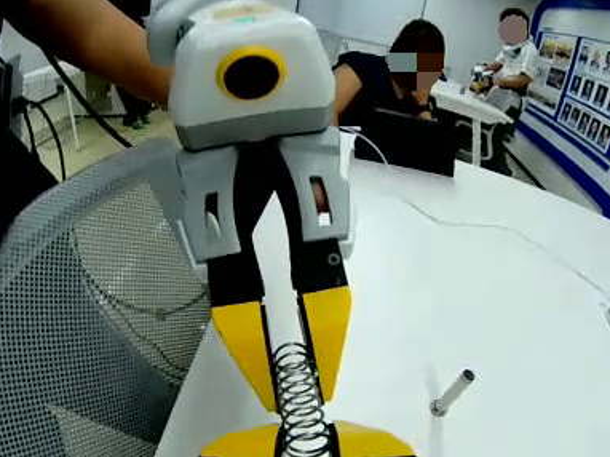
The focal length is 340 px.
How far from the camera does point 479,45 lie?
367.1 centimetres

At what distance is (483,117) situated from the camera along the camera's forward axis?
1876 mm

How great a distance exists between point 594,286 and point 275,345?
581mm

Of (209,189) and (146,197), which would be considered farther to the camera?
(146,197)

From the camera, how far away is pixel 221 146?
16.2 cm

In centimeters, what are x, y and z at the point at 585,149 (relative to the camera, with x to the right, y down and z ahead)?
(260.9, -84.2, 228.2)

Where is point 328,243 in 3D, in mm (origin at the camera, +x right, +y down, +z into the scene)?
(10, 7, 148)

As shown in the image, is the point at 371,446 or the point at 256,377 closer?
the point at 371,446

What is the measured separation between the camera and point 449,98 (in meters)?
1.889

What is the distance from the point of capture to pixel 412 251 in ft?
1.441

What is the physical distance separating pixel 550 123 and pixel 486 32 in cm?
164.8

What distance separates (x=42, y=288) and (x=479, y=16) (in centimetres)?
510.4

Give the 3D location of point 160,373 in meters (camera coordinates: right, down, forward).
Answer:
(-0.148, 0.143, 0.296)

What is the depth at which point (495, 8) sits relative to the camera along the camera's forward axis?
3320mm

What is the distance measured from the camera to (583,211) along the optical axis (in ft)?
2.440

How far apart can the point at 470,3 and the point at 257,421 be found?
5.059m

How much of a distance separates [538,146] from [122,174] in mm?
4226

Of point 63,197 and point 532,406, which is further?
point 532,406

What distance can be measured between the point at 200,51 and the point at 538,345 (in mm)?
436

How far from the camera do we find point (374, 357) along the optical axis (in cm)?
29.2

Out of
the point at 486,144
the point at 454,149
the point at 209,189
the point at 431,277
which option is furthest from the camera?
the point at 486,144

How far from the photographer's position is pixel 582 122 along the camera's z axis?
2325 mm

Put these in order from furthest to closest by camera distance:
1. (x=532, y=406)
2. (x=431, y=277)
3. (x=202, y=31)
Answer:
(x=431, y=277)
(x=532, y=406)
(x=202, y=31)
